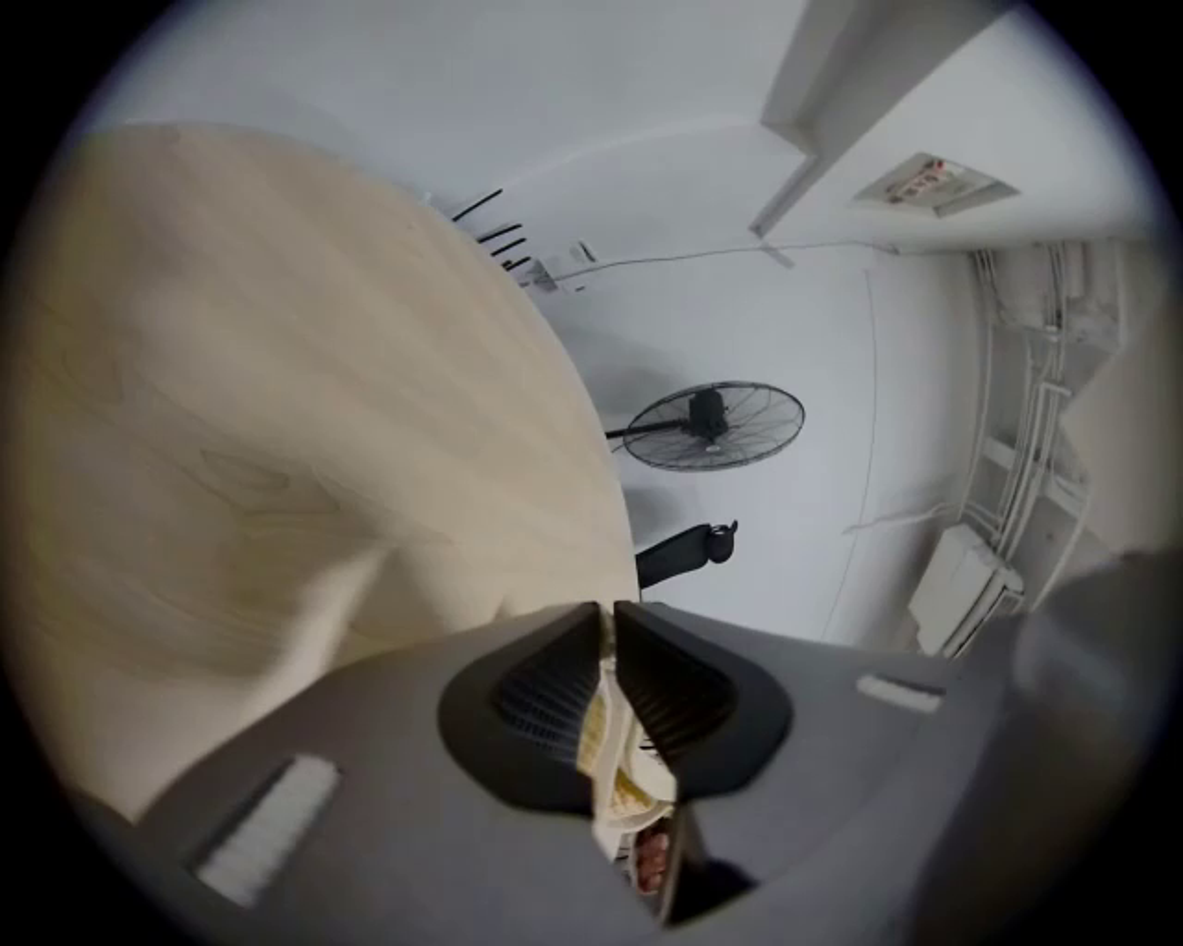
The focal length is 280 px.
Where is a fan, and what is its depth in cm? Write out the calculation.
Location: (725, 425)
Opposite edges: (624, 439), (804, 414)
Span in the image = √((804 − 624)² + (439 − 414)²) = 182 px
Physical span ≈ 77.0 cm
Distance = focal length × physical span / span in the image = 280 × 77.0 / 182 = 118.5 cm
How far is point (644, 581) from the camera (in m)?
1.438
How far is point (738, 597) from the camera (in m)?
1.912
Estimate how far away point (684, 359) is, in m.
1.339
